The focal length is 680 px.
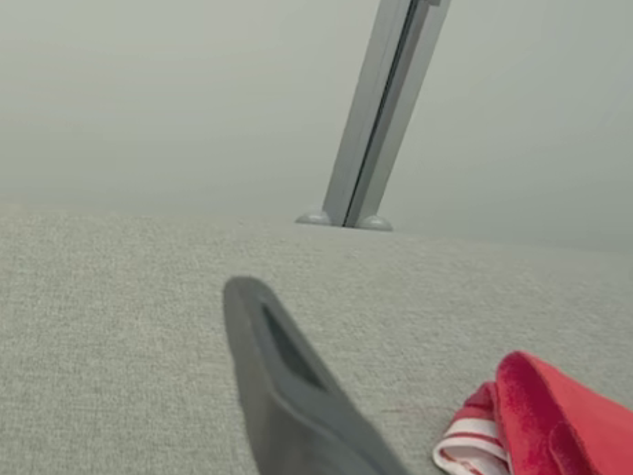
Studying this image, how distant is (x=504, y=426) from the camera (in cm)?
26.9

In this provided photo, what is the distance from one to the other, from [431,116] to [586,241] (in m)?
0.257

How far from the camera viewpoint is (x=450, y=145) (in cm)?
79.0

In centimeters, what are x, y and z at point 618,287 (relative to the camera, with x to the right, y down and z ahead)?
(17.7, 3.1, 47.5)

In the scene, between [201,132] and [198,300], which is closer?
[198,300]

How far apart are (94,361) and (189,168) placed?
0.472 metres

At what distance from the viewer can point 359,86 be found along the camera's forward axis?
0.730 meters

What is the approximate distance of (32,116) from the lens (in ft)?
2.149

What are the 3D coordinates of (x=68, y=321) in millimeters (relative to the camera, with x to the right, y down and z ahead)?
(-112, 39, 295)

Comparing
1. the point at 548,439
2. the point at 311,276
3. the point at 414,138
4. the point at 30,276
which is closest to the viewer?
the point at 548,439

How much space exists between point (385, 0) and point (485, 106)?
160 millimetres

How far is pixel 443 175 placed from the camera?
2.650 feet

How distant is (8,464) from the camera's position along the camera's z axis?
0.710 ft

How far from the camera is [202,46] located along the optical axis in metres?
0.668

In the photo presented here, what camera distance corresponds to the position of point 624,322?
1.390 ft

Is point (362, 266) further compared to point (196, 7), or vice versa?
point (196, 7)

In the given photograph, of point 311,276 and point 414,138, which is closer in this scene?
point 311,276

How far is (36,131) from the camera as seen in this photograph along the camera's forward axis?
665 mm

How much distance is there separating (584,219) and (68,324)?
2.318 ft

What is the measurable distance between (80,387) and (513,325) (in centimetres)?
23.3

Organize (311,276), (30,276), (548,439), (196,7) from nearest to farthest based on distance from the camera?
(548,439)
(30,276)
(311,276)
(196,7)

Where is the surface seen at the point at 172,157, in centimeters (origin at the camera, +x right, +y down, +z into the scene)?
(-15.1, -8.6, 71.6)

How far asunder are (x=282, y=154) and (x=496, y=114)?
0.222m
